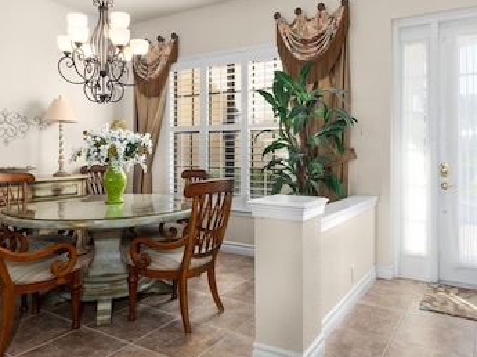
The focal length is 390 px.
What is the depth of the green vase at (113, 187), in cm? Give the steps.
Edge pixels: (113, 166), (113, 204)
True size: about 31.3 cm
Size in the image = 204 - 166 = 38 px
Distance = focal length * true size / size in the image = 390 * 31.3 / 38 = 321.2 cm
